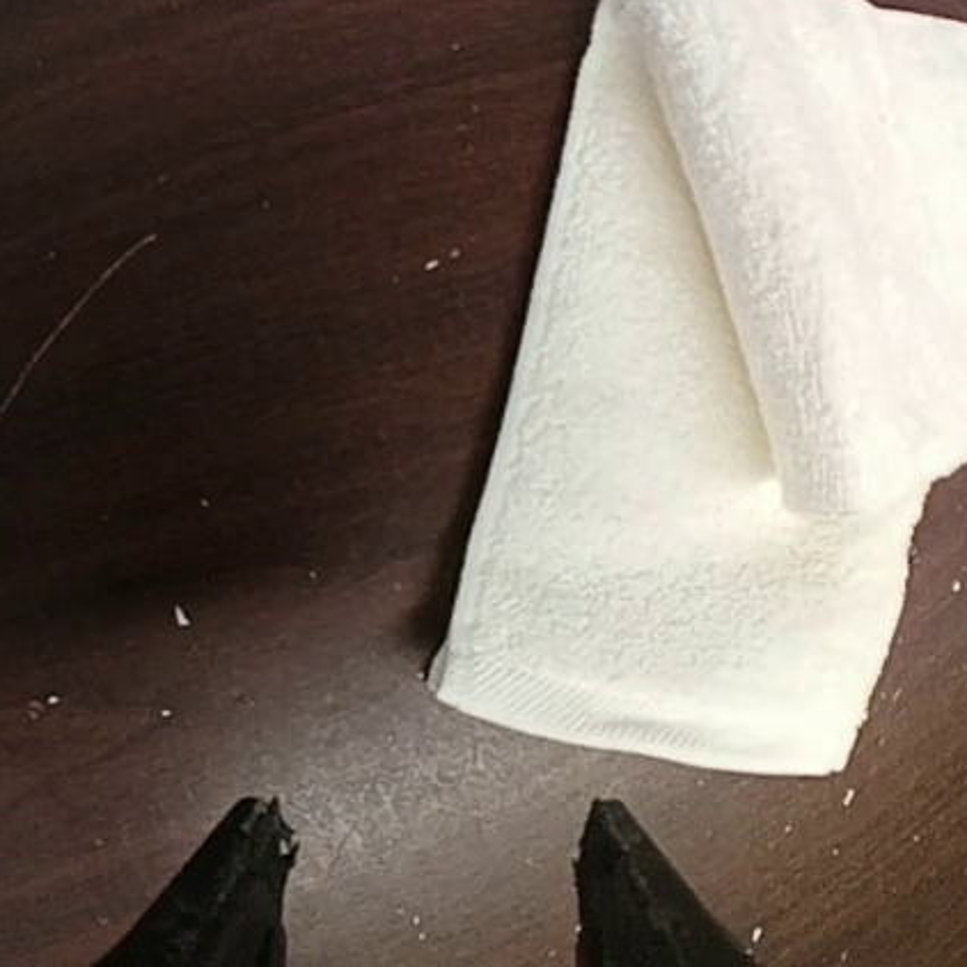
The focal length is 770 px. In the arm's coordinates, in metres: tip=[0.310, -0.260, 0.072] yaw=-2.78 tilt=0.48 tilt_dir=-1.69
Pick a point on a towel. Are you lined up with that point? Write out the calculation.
Towel: pixel (842, 232)
Where the gripper would land: (355, 688)
Gap right in the picture ≈ 0.098 m
Gap up in the picture ≈ 0.097 m
Picture right, in the arm's axes = (cos(yaw), sin(yaw)) = (cos(-2.78), sin(-2.78)) = (-0.935, -0.354)
Picture up, in the arm's axes = (-sin(yaw), cos(yaw)) = (0.354, -0.935)
Move = gap right · picture right + gap up · picture up = 0.098 · (-0.935, -0.354) + 0.097 · (0.354, -0.935) = (-0.057, -0.125) m
Target = tip + move = (0.310, -0.260) + (-0.057, -0.125) = (0.253, -0.385) m
Distance to move = √((-0.057)² + (-0.125)²) = 0.137 m
Lined up (within 0.02 m)? 0.137 ≥ 0.02, so no
